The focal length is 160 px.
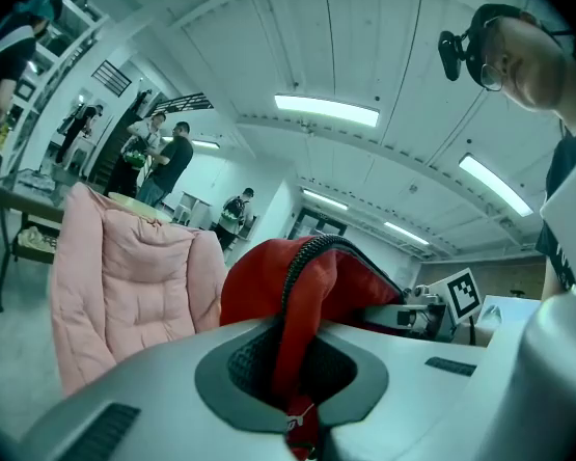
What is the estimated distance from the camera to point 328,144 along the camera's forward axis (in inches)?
103.93

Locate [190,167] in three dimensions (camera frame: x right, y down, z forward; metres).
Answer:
(-3.024, -2.013, 4.290)

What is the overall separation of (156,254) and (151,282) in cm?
10.9

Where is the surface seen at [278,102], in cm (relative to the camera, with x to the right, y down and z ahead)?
(-10.5, -159.7, 166.7)

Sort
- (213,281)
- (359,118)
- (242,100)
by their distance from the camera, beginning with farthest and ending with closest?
1. (242,100)
2. (359,118)
3. (213,281)

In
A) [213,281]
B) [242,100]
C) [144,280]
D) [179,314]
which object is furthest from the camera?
[242,100]

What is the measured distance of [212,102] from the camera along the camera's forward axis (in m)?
2.206

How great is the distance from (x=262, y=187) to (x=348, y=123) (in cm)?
236.0

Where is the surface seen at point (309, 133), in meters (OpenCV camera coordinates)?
(0.335, -1.483, 2.201)

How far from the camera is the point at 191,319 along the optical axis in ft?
1.748

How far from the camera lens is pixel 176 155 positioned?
1.550 meters

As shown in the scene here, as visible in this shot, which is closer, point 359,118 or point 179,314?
point 179,314

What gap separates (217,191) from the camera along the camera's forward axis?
3925 millimetres

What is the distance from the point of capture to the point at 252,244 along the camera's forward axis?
11.744 ft

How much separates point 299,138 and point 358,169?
1296 mm

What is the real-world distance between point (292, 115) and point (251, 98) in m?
0.774

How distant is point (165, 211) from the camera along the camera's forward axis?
409.5cm

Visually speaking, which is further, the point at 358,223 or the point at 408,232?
the point at 358,223

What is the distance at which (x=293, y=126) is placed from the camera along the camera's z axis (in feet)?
8.081

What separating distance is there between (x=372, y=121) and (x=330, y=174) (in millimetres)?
2217

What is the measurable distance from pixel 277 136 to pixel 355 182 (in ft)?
6.388

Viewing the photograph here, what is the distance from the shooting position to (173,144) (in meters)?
1.500

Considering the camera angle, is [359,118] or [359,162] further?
[359,162]
